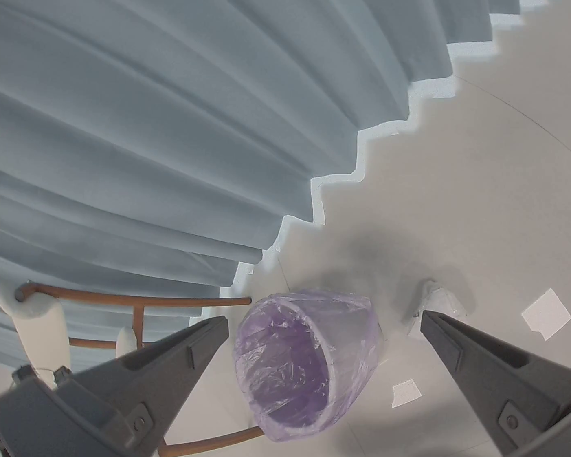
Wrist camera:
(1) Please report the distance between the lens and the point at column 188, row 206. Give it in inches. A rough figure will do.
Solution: 20 inches
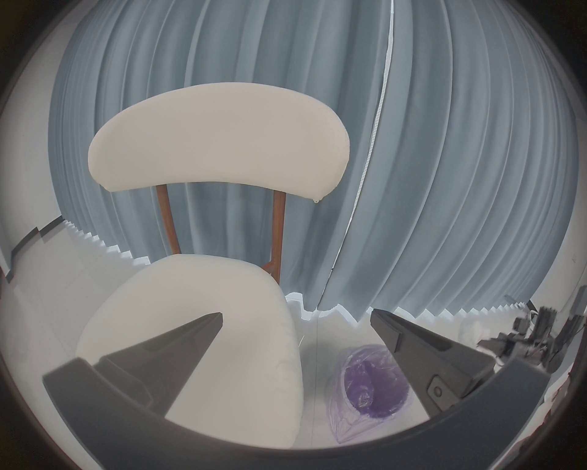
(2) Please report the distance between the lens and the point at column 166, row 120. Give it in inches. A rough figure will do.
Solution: 8 inches
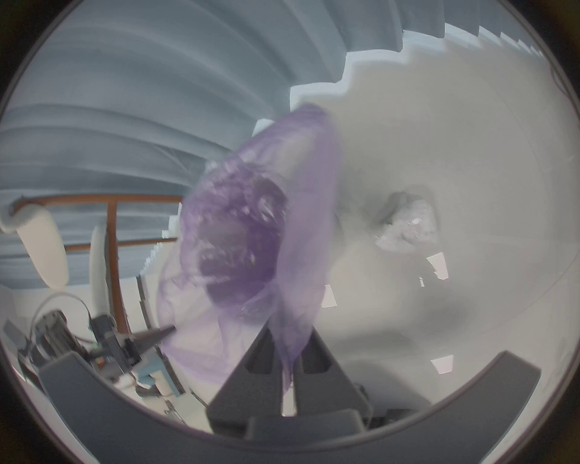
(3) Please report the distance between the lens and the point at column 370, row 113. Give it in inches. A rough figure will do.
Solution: 12 inches
